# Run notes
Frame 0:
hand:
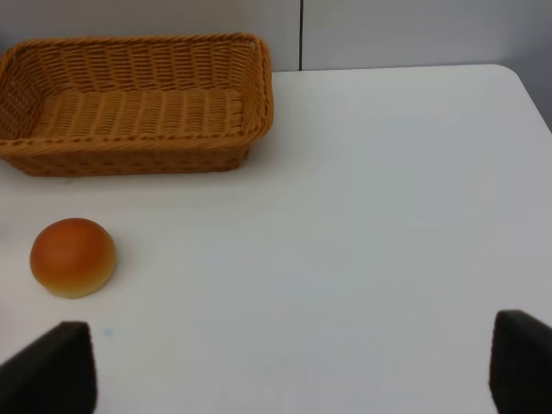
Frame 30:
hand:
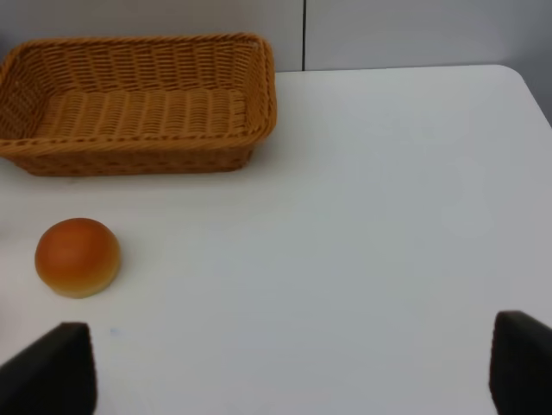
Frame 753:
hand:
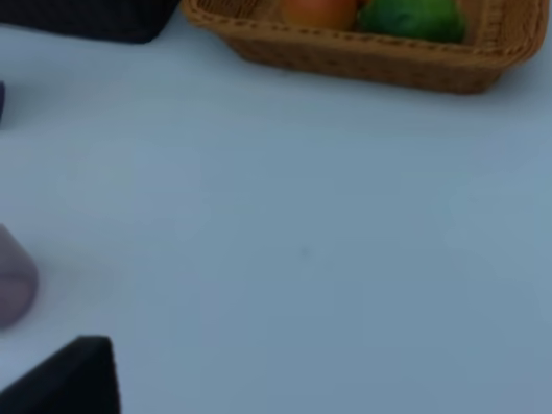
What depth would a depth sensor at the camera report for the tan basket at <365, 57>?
52 centimetres

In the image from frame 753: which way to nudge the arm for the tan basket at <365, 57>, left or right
right

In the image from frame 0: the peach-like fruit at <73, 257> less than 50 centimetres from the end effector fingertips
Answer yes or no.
yes

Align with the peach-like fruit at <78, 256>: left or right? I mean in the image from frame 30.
left

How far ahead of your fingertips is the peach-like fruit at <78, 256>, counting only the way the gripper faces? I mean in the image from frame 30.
28 centimetres

